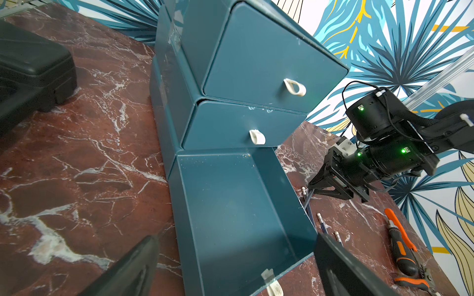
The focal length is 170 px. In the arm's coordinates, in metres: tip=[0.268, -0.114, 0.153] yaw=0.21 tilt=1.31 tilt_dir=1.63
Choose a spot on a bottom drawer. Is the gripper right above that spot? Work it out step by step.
Bottom drawer: at (246, 230)
Spot straight below the gripper: (171, 283)
Offset right in the image ≈ 0.095 m
Offset up in the image ≈ 0.068 m
Image right, in the arm's axes = (cos(yaw), sin(yaw)) = (cos(0.21), sin(0.21)) = (0.978, 0.208)
Image up, in the arm's axes = (-sin(yaw), cos(yaw)) = (-0.208, 0.978)
Move = offset right * image right + offset up * image up = 0.095 * (0.978, 0.208) + 0.068 * (-0.208, 0.978) = (0.079, 0.086) m
New position = tip + move = (0.268, -0.114) + (0.079, 0.086) = (0.347, -0.028) m
Length of the move = sqrt(0.079^2 + 0.086^2) = 0.117 m
Lined up (within 0.02 m)? 0.117 >= 0.02, so no
